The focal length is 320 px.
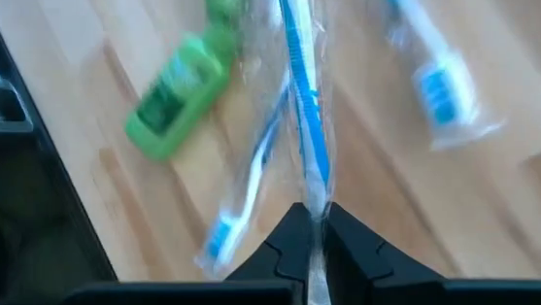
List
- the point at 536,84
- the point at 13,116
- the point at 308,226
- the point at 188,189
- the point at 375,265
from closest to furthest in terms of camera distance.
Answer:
the point at 375,265, the point at 308,226, the point at 536,84, the point at 188,189, the point at 13,116

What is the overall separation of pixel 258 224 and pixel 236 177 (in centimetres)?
3.4

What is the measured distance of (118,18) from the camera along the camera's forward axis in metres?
0.245

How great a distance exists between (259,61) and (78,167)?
0.574ft

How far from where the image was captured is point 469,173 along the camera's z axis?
16.0 centimetres

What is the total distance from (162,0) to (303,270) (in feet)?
0.755

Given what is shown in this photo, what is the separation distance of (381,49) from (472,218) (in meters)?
0.105

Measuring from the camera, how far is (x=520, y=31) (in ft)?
0.499

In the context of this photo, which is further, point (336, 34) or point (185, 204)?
point (185, 204)

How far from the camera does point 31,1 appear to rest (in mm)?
278

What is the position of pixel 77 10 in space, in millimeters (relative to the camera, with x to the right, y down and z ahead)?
(-153, -113, 260)

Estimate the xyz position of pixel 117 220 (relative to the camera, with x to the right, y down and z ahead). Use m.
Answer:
(-0.118, 0.052, 0.248)

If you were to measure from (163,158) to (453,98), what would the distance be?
180 millimetres

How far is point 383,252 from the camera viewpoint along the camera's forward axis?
68mm

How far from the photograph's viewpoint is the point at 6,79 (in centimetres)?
26.9

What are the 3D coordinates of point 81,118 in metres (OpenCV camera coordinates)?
(-0.151, -0.027, 0.260)

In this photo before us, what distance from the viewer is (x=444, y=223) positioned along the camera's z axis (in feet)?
0.540

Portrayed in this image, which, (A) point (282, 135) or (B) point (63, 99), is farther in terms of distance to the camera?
(B) point (63, 99)

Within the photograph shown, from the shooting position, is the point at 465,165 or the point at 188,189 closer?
the point at 465,165

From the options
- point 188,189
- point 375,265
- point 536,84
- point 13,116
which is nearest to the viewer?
point 375,265

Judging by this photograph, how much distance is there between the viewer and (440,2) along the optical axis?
0.165 m

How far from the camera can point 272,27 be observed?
0.195 meters

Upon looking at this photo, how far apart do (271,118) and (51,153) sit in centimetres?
19.8
